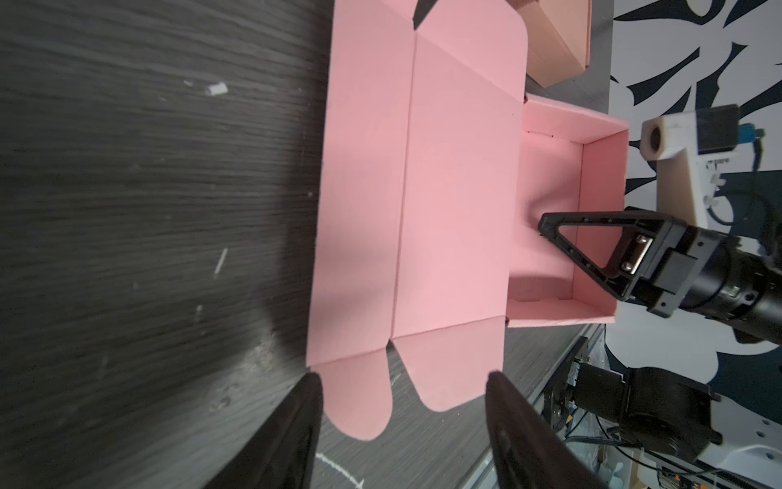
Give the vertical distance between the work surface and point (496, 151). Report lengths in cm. roughly 3.4 cm
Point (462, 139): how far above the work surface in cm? roughly 2.9 cm
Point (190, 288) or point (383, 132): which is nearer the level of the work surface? point (190, 288)
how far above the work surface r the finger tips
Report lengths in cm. roughly 5.3 cm
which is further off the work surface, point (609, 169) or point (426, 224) point (609, 169)
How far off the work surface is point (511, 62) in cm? roughly 3.7 cm
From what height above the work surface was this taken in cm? roughly 11.8 cm
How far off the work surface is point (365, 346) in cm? roughly 2.1 cm
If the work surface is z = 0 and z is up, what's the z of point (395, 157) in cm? roughly 2.2 cm
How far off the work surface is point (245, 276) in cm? roughly 0.0 cm
